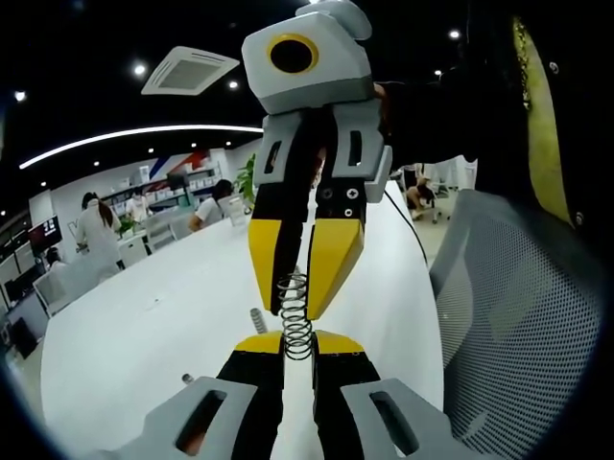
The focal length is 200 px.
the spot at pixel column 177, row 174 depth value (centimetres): 355
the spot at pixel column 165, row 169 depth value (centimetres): 473
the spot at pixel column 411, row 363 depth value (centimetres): 17
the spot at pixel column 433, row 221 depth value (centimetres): 262
